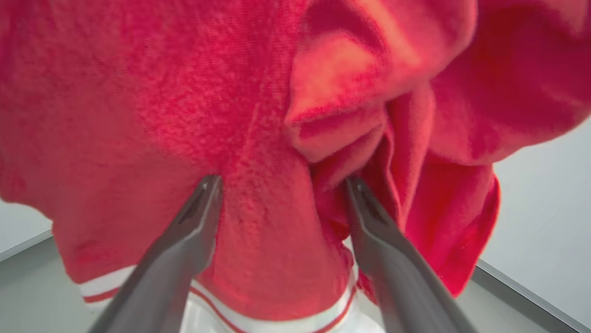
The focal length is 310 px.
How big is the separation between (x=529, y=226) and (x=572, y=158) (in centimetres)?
13.6

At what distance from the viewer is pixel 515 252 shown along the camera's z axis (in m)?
0.568

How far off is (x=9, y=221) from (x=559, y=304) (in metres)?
0.948

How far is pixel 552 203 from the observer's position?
19.68 inches

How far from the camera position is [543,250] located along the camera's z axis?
53.6 cm

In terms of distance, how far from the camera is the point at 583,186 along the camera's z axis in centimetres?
46.4

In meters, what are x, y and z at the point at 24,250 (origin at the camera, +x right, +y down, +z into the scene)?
(-0.528, 0.166, 0.542)

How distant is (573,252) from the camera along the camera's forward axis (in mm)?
508

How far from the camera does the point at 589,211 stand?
472 mm

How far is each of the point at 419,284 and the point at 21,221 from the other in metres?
0.629

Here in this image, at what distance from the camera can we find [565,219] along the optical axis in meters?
0.496

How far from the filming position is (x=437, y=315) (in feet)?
0.209

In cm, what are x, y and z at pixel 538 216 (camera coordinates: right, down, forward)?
(39.8, 8.2, 52.0)

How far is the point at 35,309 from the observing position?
0.471 metres

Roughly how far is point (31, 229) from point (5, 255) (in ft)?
0.196

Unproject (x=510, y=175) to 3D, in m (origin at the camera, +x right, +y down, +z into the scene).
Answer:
(0.354, 0.015, 0.521)
